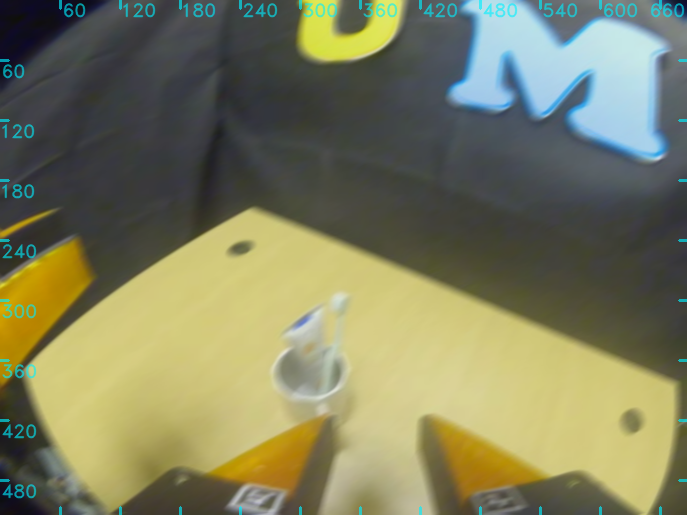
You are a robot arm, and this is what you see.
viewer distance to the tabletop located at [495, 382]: 0.75 m.
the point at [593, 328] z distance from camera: 1.04 m.
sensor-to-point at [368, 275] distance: 1.18 m.
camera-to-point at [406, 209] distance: 1.27 m.
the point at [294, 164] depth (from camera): 1.44 m.
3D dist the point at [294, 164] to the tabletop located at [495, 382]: 1.33 m.
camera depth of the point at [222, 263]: 1.28 m.
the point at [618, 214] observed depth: 0.81 m.
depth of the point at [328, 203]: 1.44 m.
